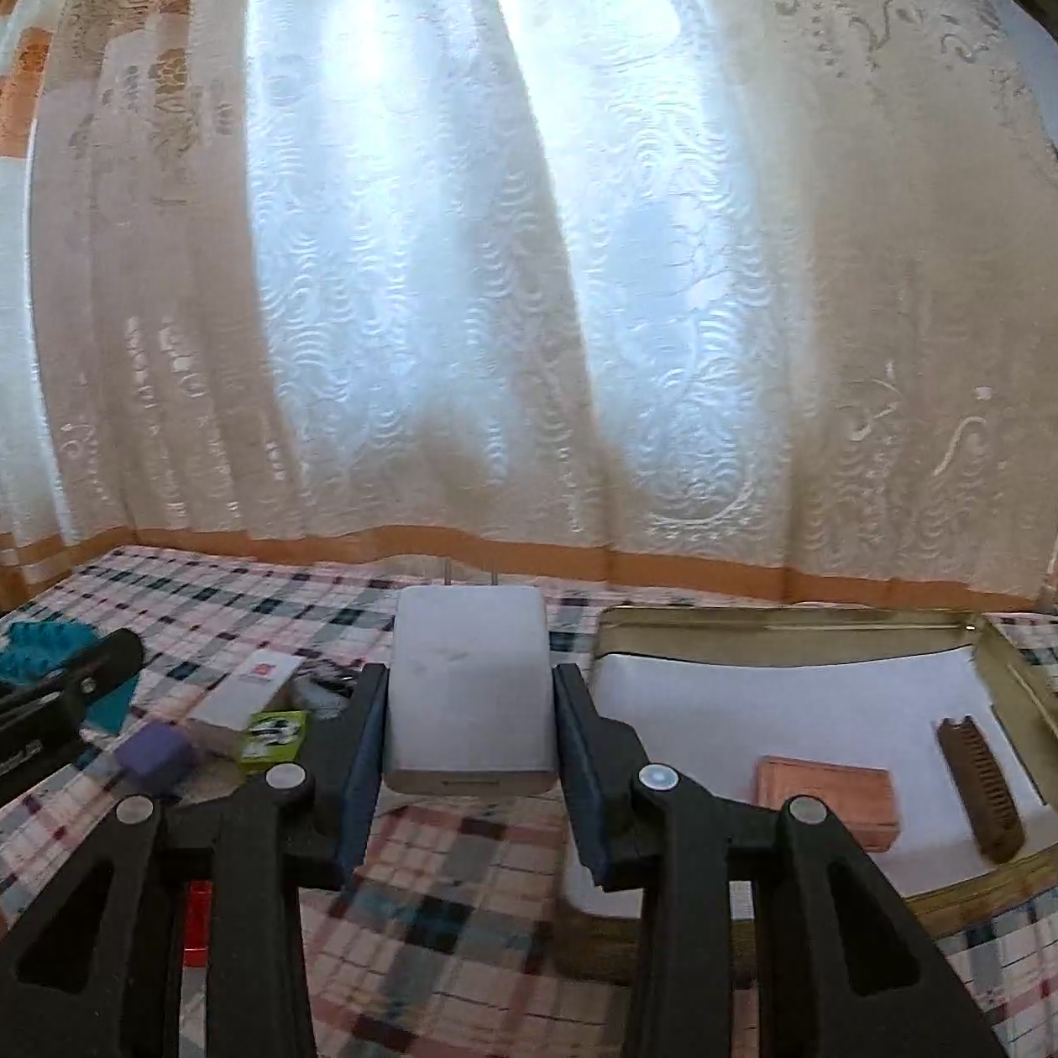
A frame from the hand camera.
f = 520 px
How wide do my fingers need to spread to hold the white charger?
About 0.035 m
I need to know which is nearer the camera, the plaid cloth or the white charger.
The white charger
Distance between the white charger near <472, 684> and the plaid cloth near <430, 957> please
About 0.136 m
